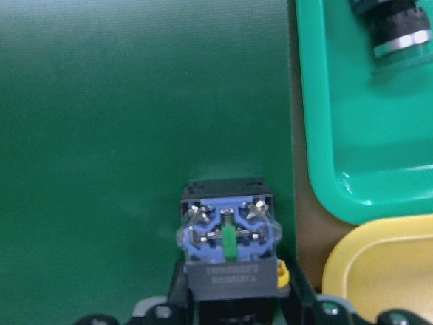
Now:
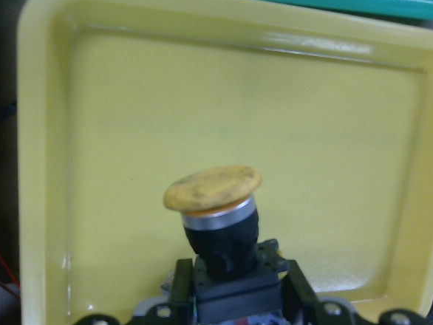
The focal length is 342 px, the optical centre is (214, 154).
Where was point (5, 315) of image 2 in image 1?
out of view
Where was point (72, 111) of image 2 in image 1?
hidden
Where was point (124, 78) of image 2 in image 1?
[390, 278]
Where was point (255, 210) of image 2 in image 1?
out of view
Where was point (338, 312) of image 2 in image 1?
on the gripper
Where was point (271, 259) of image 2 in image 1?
moved
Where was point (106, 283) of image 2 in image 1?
out of view
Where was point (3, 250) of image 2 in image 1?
out of view
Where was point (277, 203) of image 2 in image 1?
out of view
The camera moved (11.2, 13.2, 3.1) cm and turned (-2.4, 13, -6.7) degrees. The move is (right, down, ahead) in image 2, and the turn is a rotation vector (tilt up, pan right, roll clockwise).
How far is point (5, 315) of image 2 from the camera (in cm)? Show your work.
Match in image 1: out of view, so can't triangulate
Depth ≈ 22.9 cm
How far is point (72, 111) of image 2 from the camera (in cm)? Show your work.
Match in image 1: hidden, so can't triangulate
Depth ≈ 21.6 cm
